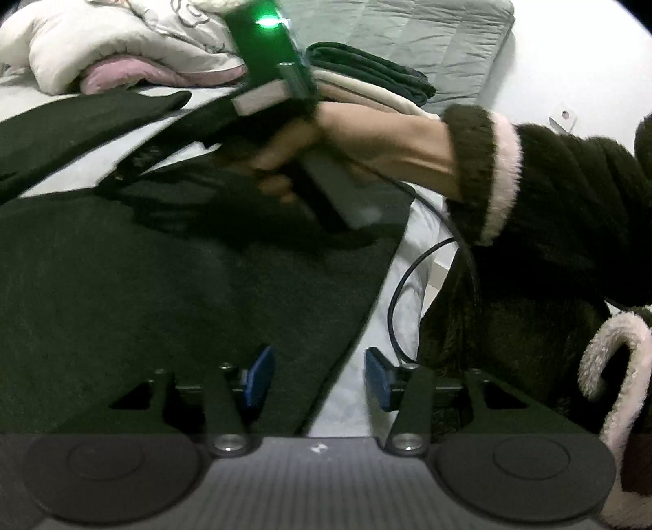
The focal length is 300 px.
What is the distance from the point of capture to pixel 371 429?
0.15 m

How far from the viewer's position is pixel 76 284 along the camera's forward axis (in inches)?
5.34

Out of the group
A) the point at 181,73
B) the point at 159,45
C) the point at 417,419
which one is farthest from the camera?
the point at 181,73

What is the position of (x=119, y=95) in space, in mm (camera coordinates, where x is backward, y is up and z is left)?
(-378, 336, 360)

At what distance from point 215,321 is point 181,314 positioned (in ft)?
0.06

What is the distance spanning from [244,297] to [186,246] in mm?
55

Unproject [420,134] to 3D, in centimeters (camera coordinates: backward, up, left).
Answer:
(-17.7, 9.8, -6.7)

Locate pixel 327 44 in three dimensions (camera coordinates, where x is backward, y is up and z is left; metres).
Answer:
(-0.464, 0.468, -0.014)

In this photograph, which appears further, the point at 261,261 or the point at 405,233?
the point at 405,233

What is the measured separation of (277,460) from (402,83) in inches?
25.82

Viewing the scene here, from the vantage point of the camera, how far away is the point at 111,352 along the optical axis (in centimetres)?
12.2

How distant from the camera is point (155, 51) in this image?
46.2cm

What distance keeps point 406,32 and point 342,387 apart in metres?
0.93

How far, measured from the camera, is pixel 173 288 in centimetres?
16.4

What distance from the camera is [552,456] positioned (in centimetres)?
4.2

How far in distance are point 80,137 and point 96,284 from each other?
0.780 feet

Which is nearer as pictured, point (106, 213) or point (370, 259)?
point (106, 213)

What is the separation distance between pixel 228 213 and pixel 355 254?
106 mm

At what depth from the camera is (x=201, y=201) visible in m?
0.23

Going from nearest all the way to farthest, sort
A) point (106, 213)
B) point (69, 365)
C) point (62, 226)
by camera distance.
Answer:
point (69, 365) → point (62, 226) → point (106, 213)

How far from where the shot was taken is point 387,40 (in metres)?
0.65

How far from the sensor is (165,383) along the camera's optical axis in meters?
0.08
